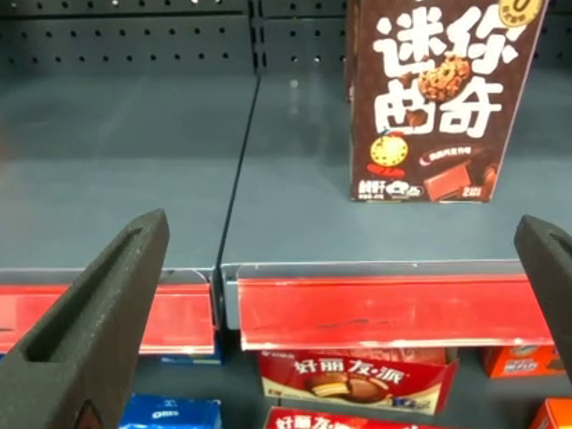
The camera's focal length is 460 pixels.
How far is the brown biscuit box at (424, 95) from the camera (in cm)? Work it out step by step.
Actual span ≈ 9.1 cm
Edge pixels: (354, 95), (519, 95)
Apparent span = 519 − 354 = 165 px
Distance from the camera = focal length × actual span ÷ apparent span = 460 × 9.1 ÷ 165 = 25.4 cm
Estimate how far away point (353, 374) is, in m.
0.589
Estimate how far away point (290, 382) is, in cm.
62.0
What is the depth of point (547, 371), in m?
0.656
